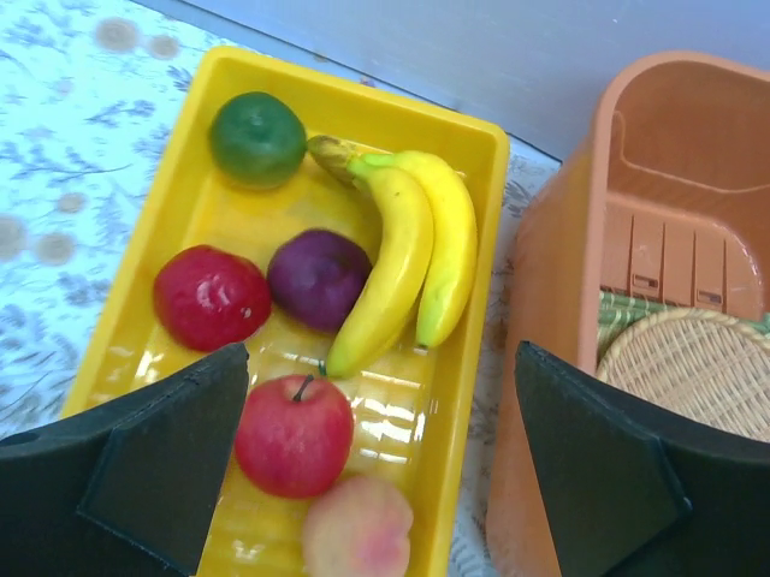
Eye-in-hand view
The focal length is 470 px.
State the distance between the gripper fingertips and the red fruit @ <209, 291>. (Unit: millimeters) 184 mm, roughly.
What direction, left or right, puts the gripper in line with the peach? left
